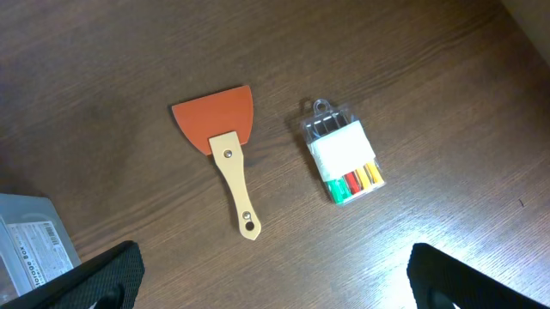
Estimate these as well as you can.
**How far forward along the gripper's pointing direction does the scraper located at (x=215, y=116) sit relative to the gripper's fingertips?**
25.8 cm

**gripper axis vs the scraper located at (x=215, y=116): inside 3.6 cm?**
No

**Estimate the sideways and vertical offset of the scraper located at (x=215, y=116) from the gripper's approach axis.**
7.2 cm left, 2.9 cm down

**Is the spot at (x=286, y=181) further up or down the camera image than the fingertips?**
Up

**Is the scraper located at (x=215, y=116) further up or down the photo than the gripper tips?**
Up

